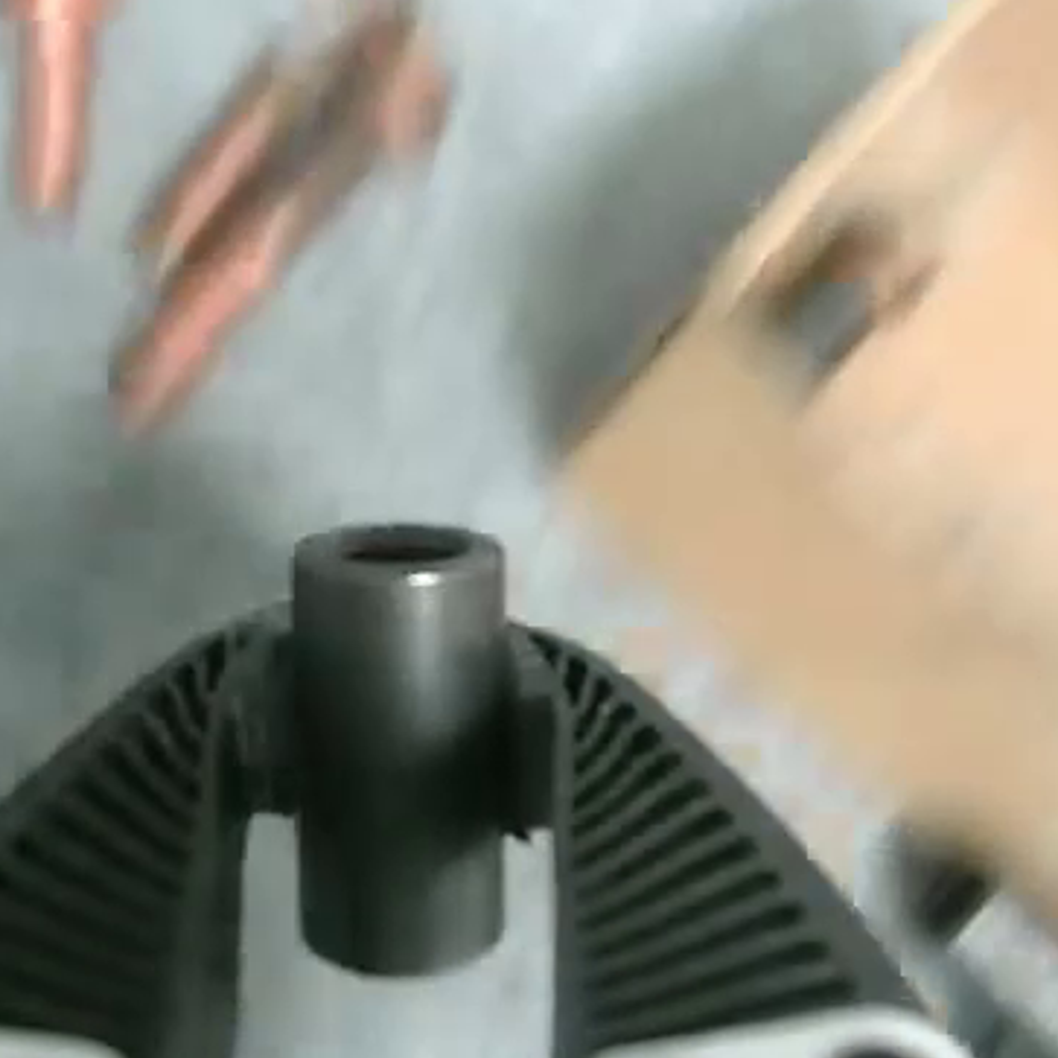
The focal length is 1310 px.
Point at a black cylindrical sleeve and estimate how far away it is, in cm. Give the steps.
Position in the image: (392, 788)
Edges: (398, 527), (411, 973)
Apparent span = sqrt((411 - 398)^2 + (973 - 527)^2) = 446 px
Actual span: about 3.9 cm
Depth = focal length * actual span / apparent span = 1310 * 3.9 / 446 = 11.5 cm
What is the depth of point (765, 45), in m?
0.300
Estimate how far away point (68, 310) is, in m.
0.186
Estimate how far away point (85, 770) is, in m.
0.099
